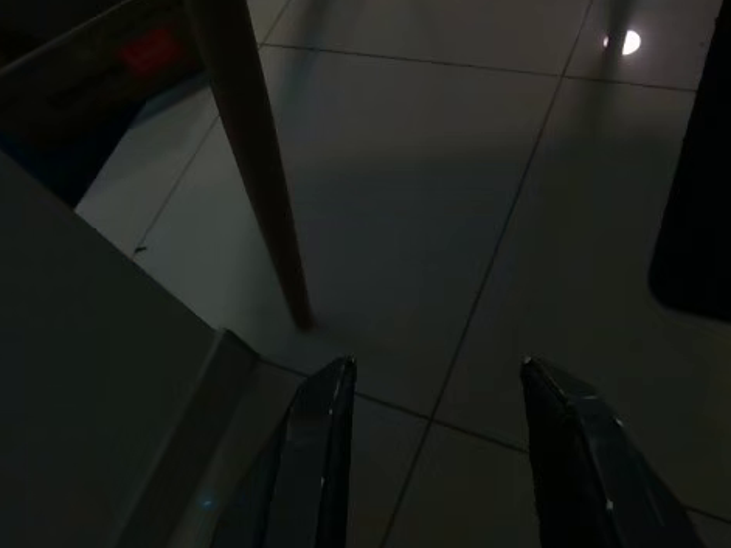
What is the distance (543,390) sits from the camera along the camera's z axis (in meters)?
0.097

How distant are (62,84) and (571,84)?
860 mm

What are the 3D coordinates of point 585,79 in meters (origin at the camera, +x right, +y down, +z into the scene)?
(0.338, -0.297, 0.930)

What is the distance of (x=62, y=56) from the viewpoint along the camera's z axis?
41.86 inches

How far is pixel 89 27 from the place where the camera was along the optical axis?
1036mm

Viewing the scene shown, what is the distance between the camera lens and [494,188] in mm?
888

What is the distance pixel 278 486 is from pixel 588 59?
1006mm

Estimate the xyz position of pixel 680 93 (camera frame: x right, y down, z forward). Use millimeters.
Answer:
(458, -262, 870)

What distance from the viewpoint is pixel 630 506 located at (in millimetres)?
71

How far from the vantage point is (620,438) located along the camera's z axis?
0.080 metres

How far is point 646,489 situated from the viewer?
0.073 m

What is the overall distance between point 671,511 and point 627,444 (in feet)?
0.034

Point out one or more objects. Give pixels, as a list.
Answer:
- table leg (247,134)

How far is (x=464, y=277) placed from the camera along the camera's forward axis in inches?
33.02

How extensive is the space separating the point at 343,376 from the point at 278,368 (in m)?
0.761
